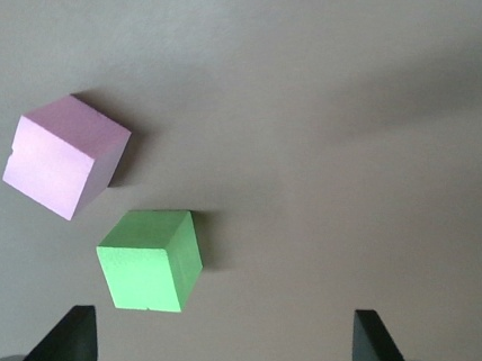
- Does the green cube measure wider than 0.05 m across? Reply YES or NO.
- YES
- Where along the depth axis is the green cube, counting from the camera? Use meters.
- about 0.327 m
